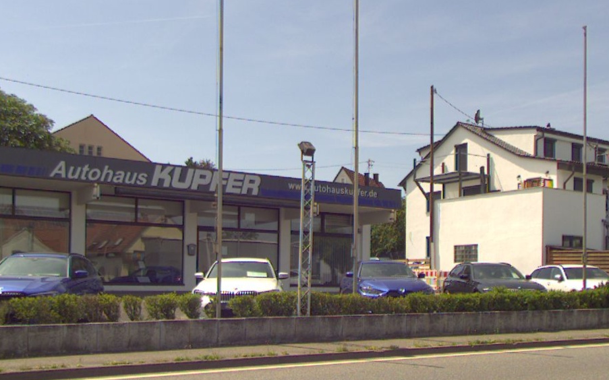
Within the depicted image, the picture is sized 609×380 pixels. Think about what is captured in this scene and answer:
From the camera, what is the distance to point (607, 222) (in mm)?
42480

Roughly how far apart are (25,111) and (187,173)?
24.8 m

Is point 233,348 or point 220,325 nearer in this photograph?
point 233,348

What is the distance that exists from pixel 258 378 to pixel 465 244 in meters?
28.5

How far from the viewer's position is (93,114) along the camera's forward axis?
5532 cm

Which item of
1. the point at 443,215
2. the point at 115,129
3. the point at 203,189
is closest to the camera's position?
the point at 203,189

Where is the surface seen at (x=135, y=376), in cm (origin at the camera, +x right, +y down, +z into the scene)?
(-211, 223, 800)

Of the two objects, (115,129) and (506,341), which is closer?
(506,341)

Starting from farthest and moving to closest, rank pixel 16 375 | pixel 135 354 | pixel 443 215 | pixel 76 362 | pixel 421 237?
pixel 421 237 > pixel 443 215 > pixel 135 354 > pixel 76 362 > pixel 16 375

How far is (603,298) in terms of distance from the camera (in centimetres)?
1658

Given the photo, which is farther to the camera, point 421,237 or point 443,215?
point 421,237

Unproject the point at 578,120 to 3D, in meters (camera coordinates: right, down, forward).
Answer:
(6.85, -1.62, 17.27)

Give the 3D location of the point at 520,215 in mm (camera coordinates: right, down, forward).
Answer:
(10302, 1239, 32436)

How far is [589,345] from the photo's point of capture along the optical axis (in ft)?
39.6

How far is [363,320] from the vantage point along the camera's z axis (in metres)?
12.4

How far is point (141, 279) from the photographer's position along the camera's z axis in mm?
22291

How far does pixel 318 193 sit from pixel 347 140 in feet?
35.0

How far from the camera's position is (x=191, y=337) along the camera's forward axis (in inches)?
412

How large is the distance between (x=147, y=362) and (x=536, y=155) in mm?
32482

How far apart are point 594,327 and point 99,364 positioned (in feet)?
34.7

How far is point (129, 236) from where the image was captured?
30383 millimetres

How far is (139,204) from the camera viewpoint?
23.1m

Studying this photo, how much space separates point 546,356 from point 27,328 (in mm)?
7981
